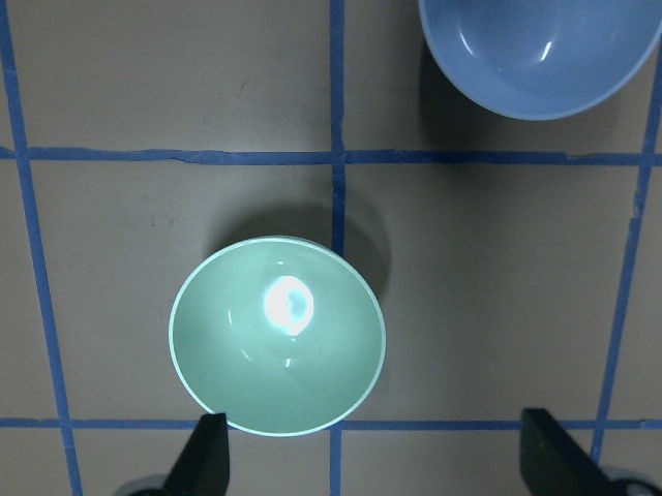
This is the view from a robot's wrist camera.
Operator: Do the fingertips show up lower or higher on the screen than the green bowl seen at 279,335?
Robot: lower
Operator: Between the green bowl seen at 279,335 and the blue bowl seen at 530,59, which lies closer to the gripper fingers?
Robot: the green bowl
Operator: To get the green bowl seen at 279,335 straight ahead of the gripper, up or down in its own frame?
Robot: down
